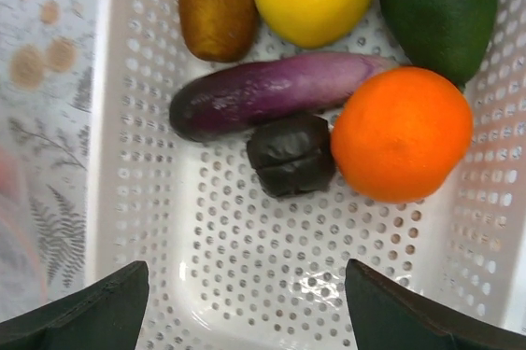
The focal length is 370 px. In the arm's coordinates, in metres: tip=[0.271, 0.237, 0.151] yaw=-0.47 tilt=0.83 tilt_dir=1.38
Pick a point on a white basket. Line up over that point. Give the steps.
White basket: at (511, 229)
Going straight down, the gripper lands at: (300, 235)
Offset right in the picture ≈ 0.113 m
Offset up in the picture ≈ 0.015 m
Picture right, in the arm's axes = (cos(yaw), sin(yaw)) = (cos(-0.47), sin(-0.47)) = (0.892, -0.453)
Picture up, in the arm's axes = (-sin(yaw), cos(yaw)) = (0.453, 0.892)
Move = offset right × picture right + offset up × picture up = 0.113 × (0.892, -0.453) + 0.015 × (0.453, 0.892) = (0.108, -0.038) m
Goal = tip + move = (0.271, 0.237) + (0.108, -0.038) = (0.379, 0.199) m
Length of the move = √(0.108² + (-0.038)²) = 0.114 m
Already lined up (within 0.02 m)? 0.114 ≥ 0.02, so no
